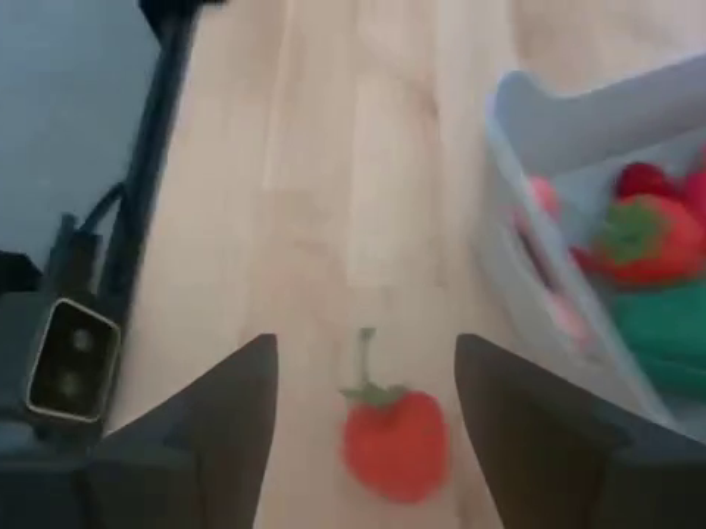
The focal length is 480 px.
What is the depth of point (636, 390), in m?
0.120
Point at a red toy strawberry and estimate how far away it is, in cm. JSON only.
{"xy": [396, 431], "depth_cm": 16.3}
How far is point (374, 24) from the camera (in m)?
0.287
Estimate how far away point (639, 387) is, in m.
0.120
